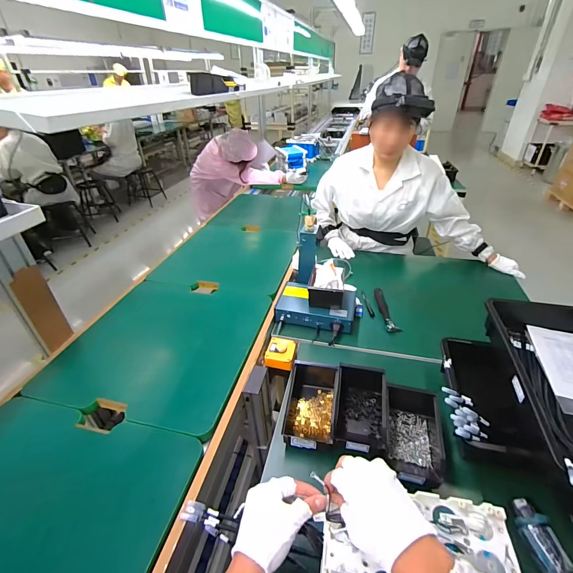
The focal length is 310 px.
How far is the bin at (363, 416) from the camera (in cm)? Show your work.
Edges: (367, 368), (359, 453)
Physical size across the view: about 18.8 cm
Apparent size = sqrt((367 - 359)^2 + (453 - 368)^2) = 85 px
Depth = focal length * physical size / apparent size = 310 * 18.8 / 85 = 68.6 cm
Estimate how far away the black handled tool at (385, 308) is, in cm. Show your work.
Edges: (374, 289), (396, 332)
Physical size across the view: about 15.5 cm
Apparent size = sqrt((396 - 374)^2 + (332 - 289)^2) = 48 px
Depth = focal length * physical size / apparent size = 310 * 15.5 / 48 = 100.1 cm
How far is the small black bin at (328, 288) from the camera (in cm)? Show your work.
Edges: (329, 260), (329, 310)
Physical size across the view: about 15.3 cm
Apparent size = 310 - 260 = 50 px
Depth = focal length * physical size / apparent size = 310 * 15.3 / 50 = 94.9 cm
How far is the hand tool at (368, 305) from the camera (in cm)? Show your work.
Edges: (361, 292), (374, 317)
Physical size across the view: about 9.6 cm
Apparent size = sqrt((374 - 361)^2 + (317 - 292)^2) = 28 px
Depth = focal length * physical size / apparent size = 310 * 9.6 / 28 = 106.3 cm
